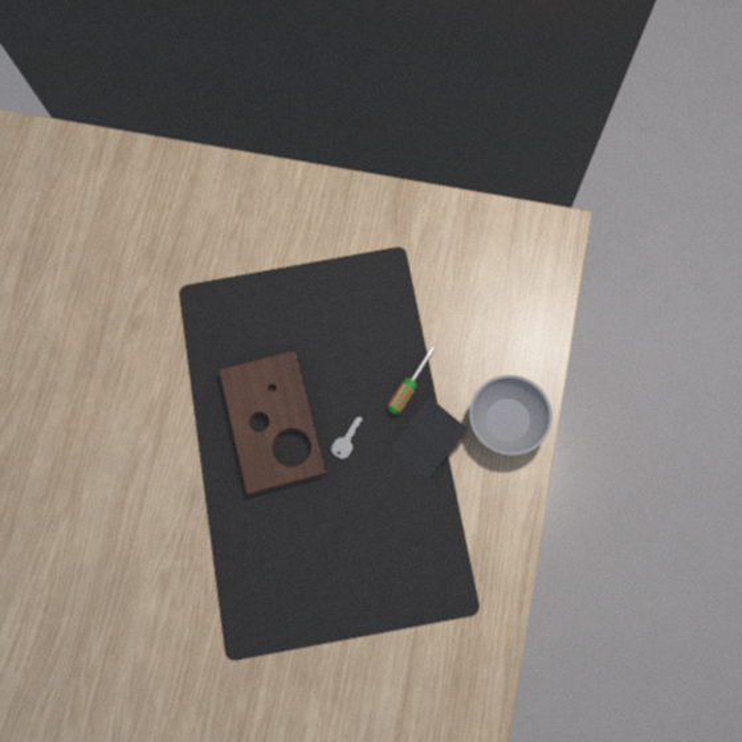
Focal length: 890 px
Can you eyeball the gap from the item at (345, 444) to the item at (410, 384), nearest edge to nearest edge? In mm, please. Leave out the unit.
33
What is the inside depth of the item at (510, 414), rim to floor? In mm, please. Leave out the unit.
29
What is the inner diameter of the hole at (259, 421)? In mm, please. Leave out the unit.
24
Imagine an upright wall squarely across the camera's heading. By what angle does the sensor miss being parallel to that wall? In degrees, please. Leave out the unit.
74
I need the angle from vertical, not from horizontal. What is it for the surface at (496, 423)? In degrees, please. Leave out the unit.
90
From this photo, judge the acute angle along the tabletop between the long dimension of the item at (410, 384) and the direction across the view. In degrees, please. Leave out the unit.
58
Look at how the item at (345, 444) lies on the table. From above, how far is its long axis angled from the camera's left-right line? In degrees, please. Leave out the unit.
59
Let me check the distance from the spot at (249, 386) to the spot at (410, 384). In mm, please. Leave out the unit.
186
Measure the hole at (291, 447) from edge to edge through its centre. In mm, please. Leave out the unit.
45
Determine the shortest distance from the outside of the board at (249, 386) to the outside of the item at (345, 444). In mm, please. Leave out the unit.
13
